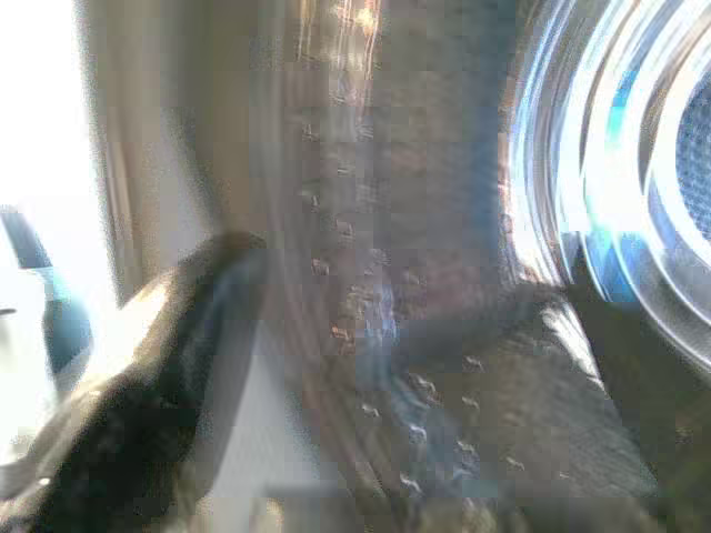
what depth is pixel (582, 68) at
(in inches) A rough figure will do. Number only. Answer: 20
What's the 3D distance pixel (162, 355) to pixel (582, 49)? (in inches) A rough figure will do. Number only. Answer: 22
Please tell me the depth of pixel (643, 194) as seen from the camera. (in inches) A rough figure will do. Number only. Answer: 21
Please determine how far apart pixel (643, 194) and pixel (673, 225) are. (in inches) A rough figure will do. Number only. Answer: 2
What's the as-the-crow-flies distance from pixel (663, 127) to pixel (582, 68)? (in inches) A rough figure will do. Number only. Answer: 4
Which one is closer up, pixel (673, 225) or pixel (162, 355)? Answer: pixel (162, 355)
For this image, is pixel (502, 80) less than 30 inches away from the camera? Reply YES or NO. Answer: YES
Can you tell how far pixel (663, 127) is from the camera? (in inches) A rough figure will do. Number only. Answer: 20
